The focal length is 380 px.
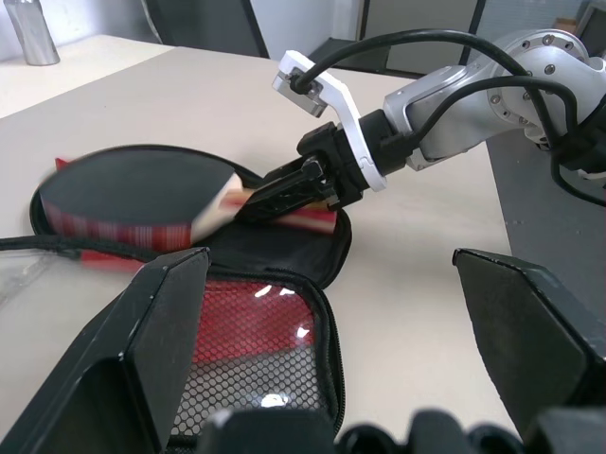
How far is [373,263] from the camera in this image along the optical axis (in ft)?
0.970

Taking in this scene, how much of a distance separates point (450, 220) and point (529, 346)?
0.956 ft

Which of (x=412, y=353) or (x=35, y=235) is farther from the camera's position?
(x=35, y=235)

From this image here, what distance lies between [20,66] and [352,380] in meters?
0.777

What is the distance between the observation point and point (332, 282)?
0.277m

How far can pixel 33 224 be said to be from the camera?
0.994ft

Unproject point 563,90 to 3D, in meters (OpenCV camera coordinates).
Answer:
(0.145, -0.077, 0.208)

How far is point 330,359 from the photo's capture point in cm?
21.4

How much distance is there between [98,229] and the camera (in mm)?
283

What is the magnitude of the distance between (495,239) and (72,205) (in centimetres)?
35.4

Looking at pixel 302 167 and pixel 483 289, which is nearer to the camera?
pixel 483 289

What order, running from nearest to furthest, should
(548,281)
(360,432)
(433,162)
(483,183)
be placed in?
(360,432), (548,281), (433,162), (483,183)

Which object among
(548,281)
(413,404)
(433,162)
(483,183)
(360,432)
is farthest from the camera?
(483,183)

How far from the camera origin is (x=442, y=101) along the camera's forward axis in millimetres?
235

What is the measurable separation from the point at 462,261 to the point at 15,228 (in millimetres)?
344

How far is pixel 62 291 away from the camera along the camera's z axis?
256mm

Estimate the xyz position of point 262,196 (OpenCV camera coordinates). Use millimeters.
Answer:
(-32, -25, 297)

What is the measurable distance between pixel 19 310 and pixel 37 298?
0.012 meters

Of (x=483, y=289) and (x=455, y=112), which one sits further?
(x=455, y=112)

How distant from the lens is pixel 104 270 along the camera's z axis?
0.897 ft

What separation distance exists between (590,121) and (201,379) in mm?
265

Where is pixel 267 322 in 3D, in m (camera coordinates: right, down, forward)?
(-0.023, 0.059, 0.236)

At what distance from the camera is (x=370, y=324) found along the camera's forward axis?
0.818 feet
